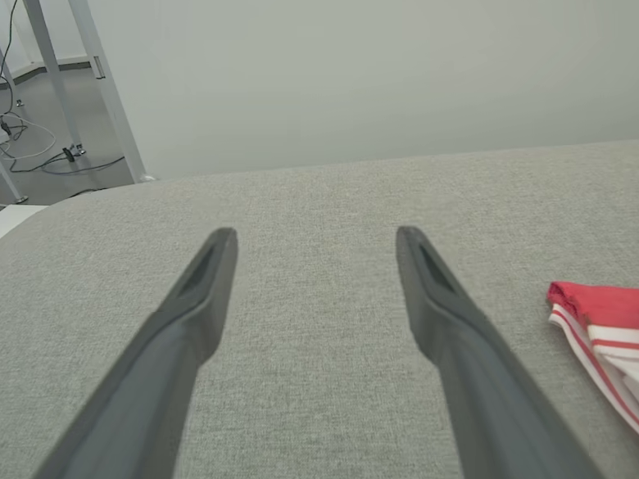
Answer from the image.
**Question:** Which of pixel (420,128) or pixel (24,92) is the shorter distance from the camera?
**Answer:** pixel (420,128)

**Question:** Which of pixel (157,33) or pixel (585,413) is the shorter distance from the camera?
**Answer:** pixel (585,413)

**Question:** Which of pixel (256,386) or pixel (19,144) is the shorter distance from the camera?
**Answer:** pixel (256,386)

**Question:** If you stretched a string from pixel (24,92) straight to pixel (126,15), how long would it be?
**Answer:** about 244.3 centimeters

**Question:** Report the depth value at pixel (126,15).
**Answer:** about 54.8 centimeters

**Question:** Between pixel (157,33) and pixel (420,128), how far is it?
**Answer:** about 43.5 centimeters

**Question:** Pixel (585,413) to pixel (256,386), how far?
**Answer:** about 16.4 centimeters

